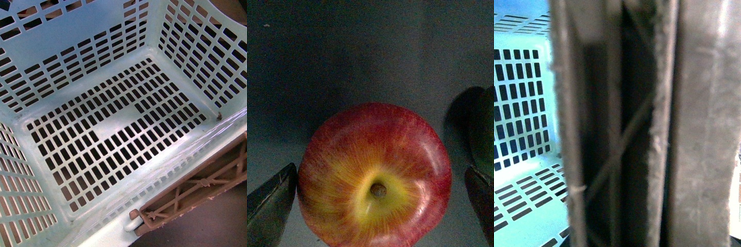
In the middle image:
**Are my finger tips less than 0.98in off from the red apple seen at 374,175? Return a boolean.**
True

